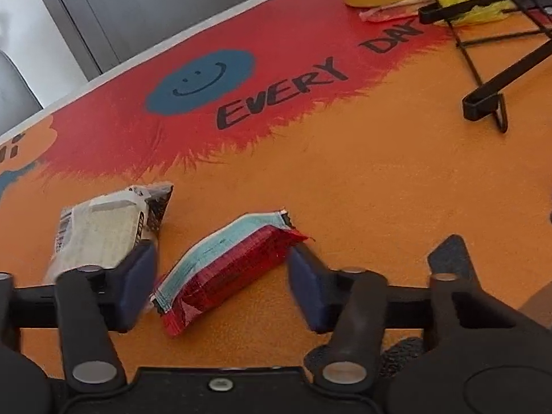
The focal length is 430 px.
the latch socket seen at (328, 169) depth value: latch socket not visible
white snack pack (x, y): (106, 230)
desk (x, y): (379, 183)
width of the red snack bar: 2.6 centimetres
